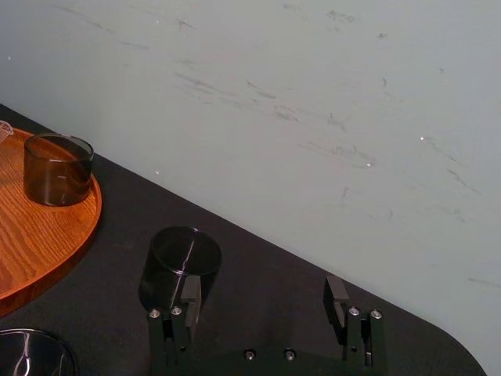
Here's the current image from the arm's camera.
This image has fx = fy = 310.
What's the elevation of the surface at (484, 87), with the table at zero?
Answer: 27.8 cm
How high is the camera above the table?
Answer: 23.9 cm
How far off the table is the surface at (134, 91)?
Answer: 11.6 cm
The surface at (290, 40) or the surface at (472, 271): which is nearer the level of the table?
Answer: the surface at (472, 271)
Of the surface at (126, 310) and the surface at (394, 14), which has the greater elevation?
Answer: the surface at (394, 14)
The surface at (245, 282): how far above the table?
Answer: 0.0 cm
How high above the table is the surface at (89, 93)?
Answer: 8.3 cm
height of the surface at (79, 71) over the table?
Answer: 10.8 cm
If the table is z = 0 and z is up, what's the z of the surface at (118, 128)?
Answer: 5.2 cm
